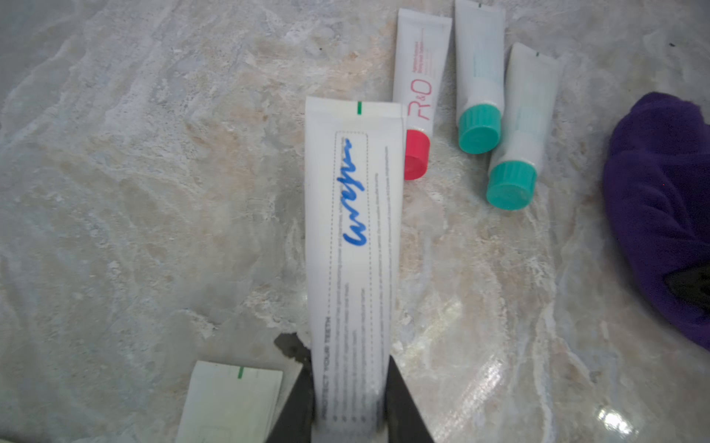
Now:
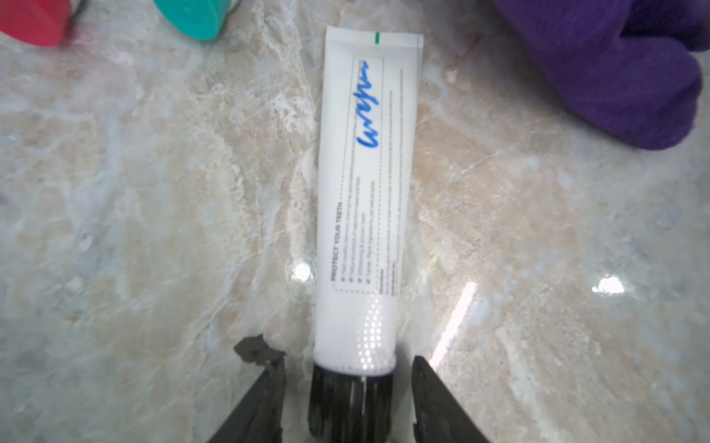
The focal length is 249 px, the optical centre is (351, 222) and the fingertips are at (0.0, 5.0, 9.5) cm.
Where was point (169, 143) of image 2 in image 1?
[461, 267]
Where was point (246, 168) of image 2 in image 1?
[509, 303]
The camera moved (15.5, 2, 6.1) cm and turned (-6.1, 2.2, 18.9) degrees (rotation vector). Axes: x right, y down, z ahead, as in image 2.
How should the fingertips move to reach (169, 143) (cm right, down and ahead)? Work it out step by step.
Match in image 1: (461, 267)
Lens distortion: small
Corrected for the turn = (461, 267) rotated by (6.1, -2.2, -18.9) degrees = (453, 205)
Disparity in x = 453 − 169 = 284 px
Pixels from centre = 453 − 351 = 102 px
Depth = (focal length × move right − pixels from centre × move ahead) / disparity = (249 × 15.5 − 102 × 6.1) / 284 = (3859.5 − 622.2) / 284 = 3237.3 / 284 = 11.4 cm
Right of the camera ≈ -8.4 cm
Down from the camera ≈ -3.4 cm
Offset = (right, down, depth) − fingertips = (-8.4, -3.4, 11.4) − (0.0, 5.0, 9.5) = (-8.4, -8.4, 1.9) cm
Between the fingers? no
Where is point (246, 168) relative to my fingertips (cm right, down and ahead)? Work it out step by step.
Match in image 1: (509, 303)
Lens distortion: small
Corrected for the turn = (509, 303) rotated by (6.1, -2.2, -18.9) degrees = (506, 222)
Disparity in x = 506 − 246 = 260 px
Pixels from centre = 506 − 351 = 155 px
Depth = (focal length × move right − pixels from centre × move ahead) / disparity = (249 × 15.5 − 155 × 6.1) / 260 = (3859.5 − 945.5) / 260 = 2914 / 260 = 11.2 cm
Right of the camera ≈ -4.7 cm
Down from the camera ≈ -2.2 cm
Offset = (right, down, depth) − fingertips = (-4.7, -2.2, 11.2) − (0.0, 5.0, 9.5) = (-4.7, -7.2, 1.7) cm
Between the fingers? no
